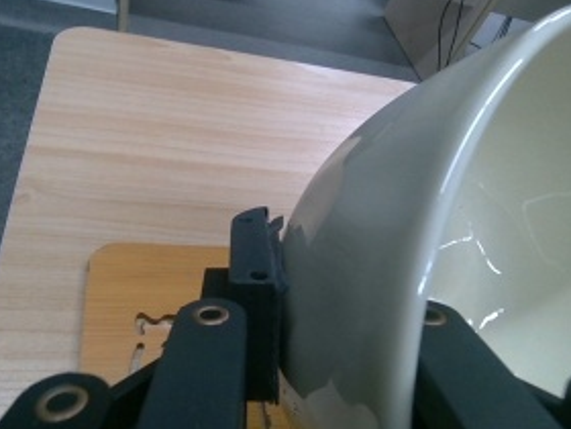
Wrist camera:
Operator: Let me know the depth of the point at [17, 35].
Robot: Depth: 47 inches.
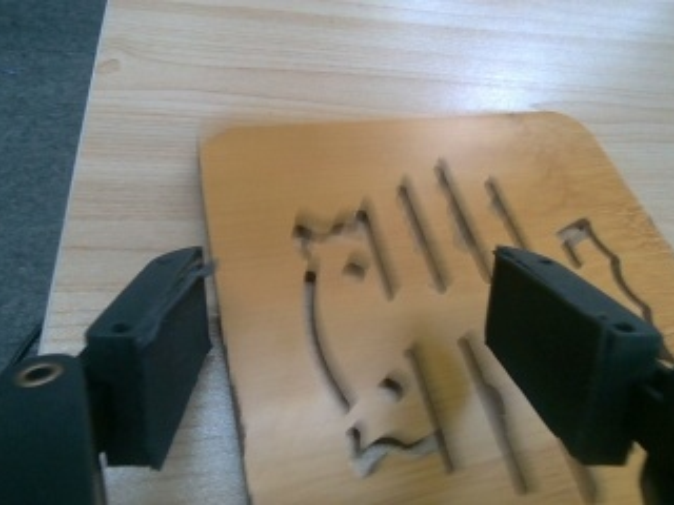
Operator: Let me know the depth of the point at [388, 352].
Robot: Depth: 5 inches.
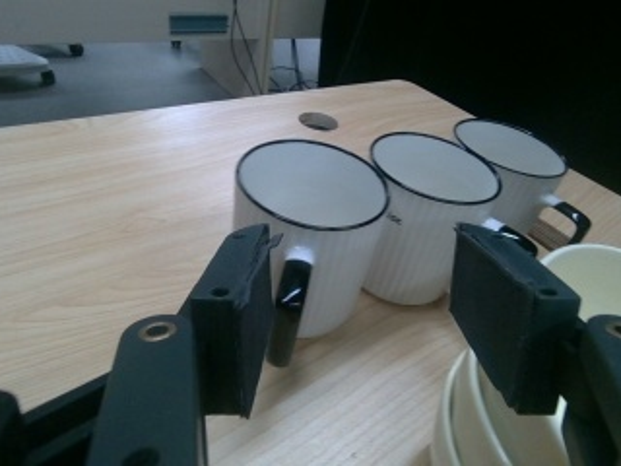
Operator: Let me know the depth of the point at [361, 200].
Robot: Depth: 10 inches.
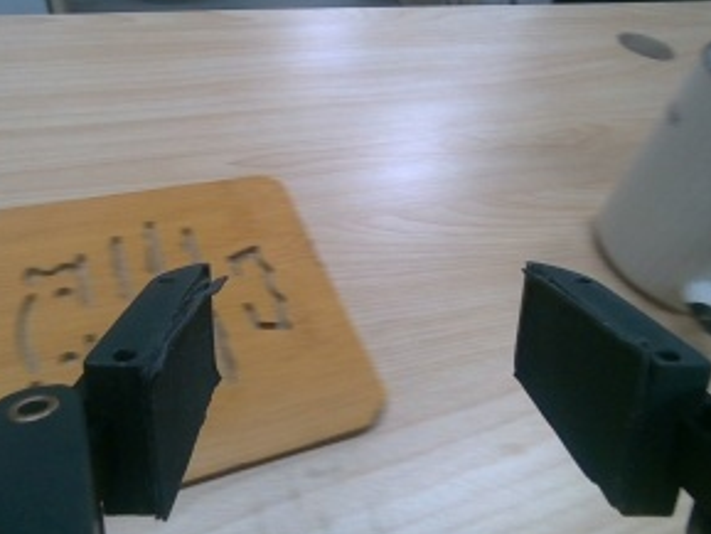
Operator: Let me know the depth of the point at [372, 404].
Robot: Depth: 8 inches.
